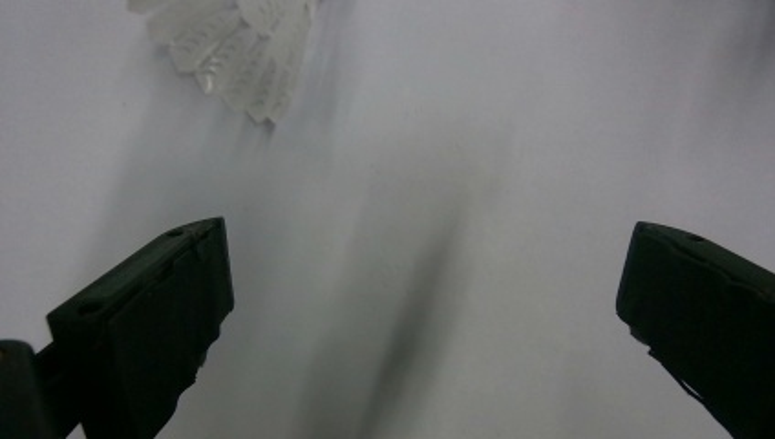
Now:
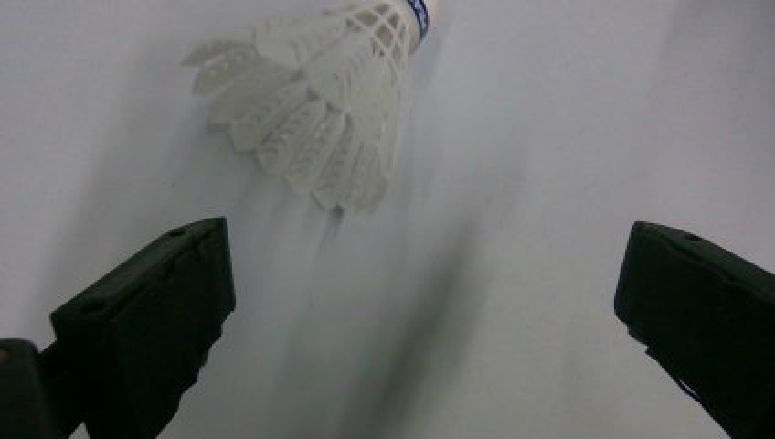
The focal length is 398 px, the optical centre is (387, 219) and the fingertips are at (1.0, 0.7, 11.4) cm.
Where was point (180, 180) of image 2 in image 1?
[128, 98]
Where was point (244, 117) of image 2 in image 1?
[181, 40]
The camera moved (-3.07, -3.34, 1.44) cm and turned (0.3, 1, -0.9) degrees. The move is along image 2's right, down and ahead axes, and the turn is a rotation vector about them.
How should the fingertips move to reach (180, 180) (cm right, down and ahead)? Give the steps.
Match in image 1: (128, 98)
Lens distortion: small
Without the rotation = (128, 98) rotated by (-0.3, -1, 0.9) degrees = (120, 95)
Parallax in y = 95 - 180 = -85 px
Pixels from centre = 95 - 219 = -124 px
Depth = (focal length * move down - pixels from centre * move ahead) / parallax = (398 * (-3.34) - (-124) * 1.44) / (-85) = (-1329.32 - (-178.56)) / (-85) = -1150.76 / (-85) = 13.5 cm
Right of the camera = (x - centre x) * depth / focal length = (180 - 387) * 13.5 / 398 = -7.0 cm
Down from the camera = (y - centre y) * depth / focal length = (180 - 219) * 13.5 / 398 = -1.3 cm
From the fingertips = (right, down, depth) - fingertips = (-7.0, -1.3, 13.5) - (1.0, 0.7, 11.4) = (-8.0, -2.0, 2.1) cm
Between the fingers? no
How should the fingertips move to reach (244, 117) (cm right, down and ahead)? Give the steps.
Match in image 1: (181, 40)
Lens distortion: small
Without the rotation = (181, 40) rotated by (-0.3, -1, 0.9) degrees = (175, 38)
Parallax in y = 38 - 117 = -79 px
Pixels from centre = 38 - 219 = -181 px
Depth = (focal length * move down - pixels from centre * move ahead) / parallax = (398 * (-3.34) - (-181) * 1.44) / (-79) = (-1329.32 - (-260.64)) / (-79) = -1068.68 / (-79) = 13.5 cm
Right of the camera = (x - centre x) * depth / focal length = (244 - 387) * 13.5 / 398 = -4.9 cm
Down from the camera = (y - centre y) * depth / focal length = (117 - 219) * 13.5 / 398 = -3.5 cm
From the fingertips = (right, down, depth) - fingertips = (-4.9, -3.5, 13.5) - (1.0, 0.7, 11.4) = (-5.9, -4.2, 2.1) cm
Between the fingers? no
